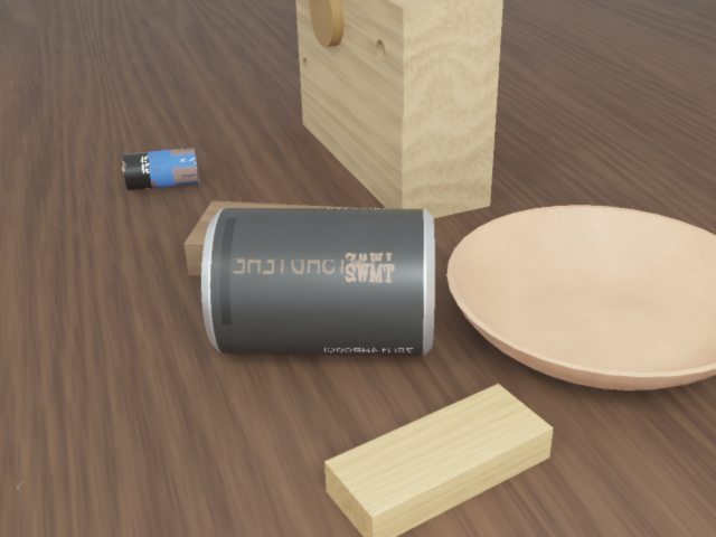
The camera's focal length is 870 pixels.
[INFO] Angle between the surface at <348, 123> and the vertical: 0°
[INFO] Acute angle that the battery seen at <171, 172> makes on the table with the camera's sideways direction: 10°
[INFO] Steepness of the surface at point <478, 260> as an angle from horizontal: 52°
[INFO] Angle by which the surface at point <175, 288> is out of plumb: 90°
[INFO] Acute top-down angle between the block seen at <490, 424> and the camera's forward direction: 59°
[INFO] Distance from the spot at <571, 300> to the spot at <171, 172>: 29.3 cm
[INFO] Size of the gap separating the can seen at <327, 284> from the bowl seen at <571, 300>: 0.8 cm
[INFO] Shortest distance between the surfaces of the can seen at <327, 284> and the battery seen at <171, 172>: 15.6 cm
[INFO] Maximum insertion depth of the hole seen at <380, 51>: 0.5 cm
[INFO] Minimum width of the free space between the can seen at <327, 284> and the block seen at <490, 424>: 3.7 cm
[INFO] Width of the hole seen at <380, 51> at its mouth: 1.4 cm
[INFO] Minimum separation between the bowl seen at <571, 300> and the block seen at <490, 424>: 1.5 cm
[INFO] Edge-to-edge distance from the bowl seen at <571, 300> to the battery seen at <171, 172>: 22.3 cm
